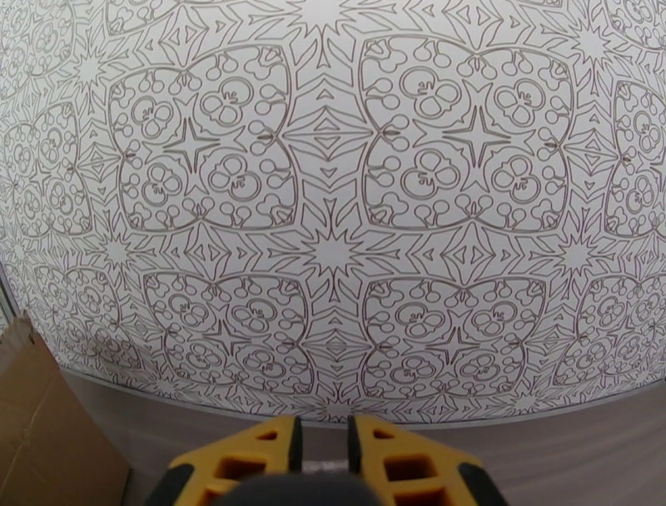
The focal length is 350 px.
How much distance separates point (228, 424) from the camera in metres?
0.38

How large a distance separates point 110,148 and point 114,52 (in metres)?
0.10

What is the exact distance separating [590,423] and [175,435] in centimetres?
53.5

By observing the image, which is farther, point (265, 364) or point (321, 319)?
point (265, 364)

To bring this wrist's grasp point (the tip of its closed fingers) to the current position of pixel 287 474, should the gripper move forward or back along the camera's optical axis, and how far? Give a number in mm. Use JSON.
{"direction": "back", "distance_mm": 31}

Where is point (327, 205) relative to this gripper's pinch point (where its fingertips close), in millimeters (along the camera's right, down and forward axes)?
(-3, -90, 202)

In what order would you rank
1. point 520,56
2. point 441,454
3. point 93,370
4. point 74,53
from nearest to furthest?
point 441,454, point 520,56, point 74,53, point 93,370

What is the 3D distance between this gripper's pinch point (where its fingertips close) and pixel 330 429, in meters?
0.32

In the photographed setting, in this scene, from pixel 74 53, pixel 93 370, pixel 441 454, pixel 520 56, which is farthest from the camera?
pixel 93 370

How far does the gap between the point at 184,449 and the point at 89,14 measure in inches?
19.99

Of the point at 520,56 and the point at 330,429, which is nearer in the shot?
the point at 520,56

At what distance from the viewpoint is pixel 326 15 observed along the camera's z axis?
0.736 ft

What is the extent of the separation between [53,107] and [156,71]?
6.39 inches

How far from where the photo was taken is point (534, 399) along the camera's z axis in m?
0.36

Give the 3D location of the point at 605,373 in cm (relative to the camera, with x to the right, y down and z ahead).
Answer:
(38.4, 16.4, 33.4)

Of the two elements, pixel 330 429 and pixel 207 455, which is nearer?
pixel 207 455

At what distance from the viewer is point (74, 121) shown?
277mm

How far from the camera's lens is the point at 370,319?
1.098 feet

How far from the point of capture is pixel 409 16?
0.711ft

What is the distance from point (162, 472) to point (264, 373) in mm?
180

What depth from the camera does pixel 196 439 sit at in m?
0.35

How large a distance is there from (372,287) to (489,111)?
189mm

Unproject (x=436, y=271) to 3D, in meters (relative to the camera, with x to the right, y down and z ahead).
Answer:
(0.098, 0.015, 0.305)

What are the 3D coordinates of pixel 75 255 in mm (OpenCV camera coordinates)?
(-320, 0, 350)

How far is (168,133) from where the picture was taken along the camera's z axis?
279 millimetres

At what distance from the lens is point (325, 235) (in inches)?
11.94

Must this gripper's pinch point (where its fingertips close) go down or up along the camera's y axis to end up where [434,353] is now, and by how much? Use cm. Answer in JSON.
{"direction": "down", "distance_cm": 5.4}
